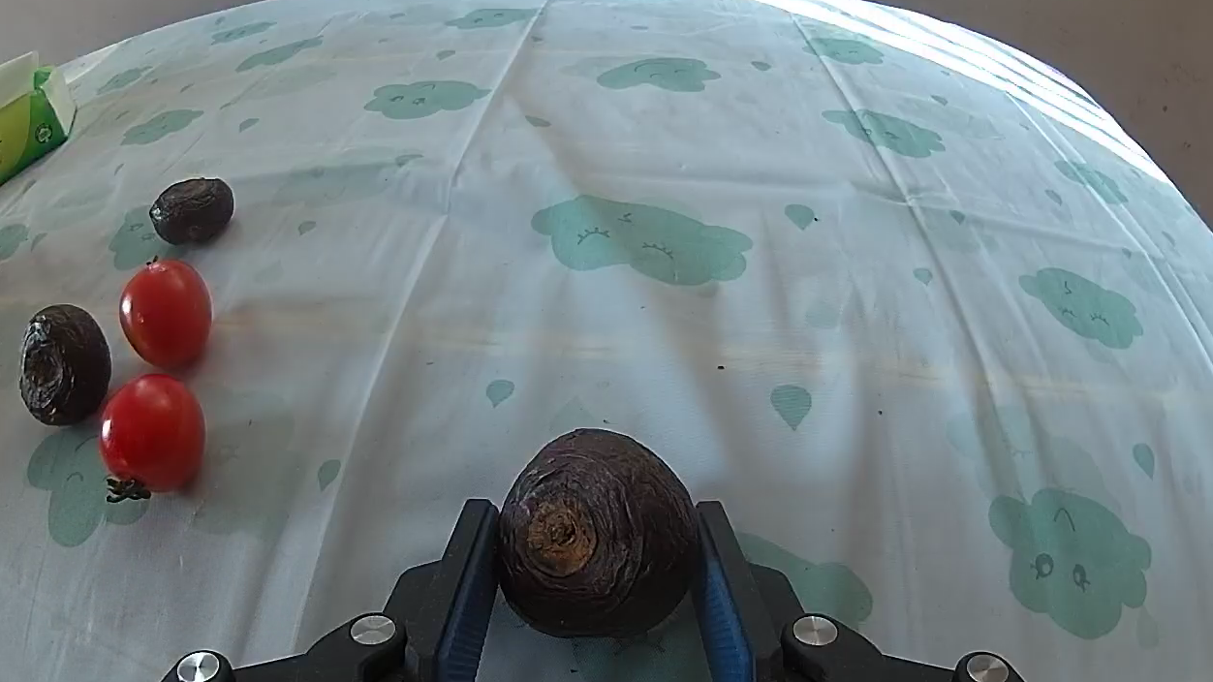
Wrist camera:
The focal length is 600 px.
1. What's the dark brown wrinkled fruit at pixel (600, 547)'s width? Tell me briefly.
The dark brown wrinkled fruit at pixel (600, 547): about 1.4 in.
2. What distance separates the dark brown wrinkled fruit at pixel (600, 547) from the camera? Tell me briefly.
4.0 in, roughly.
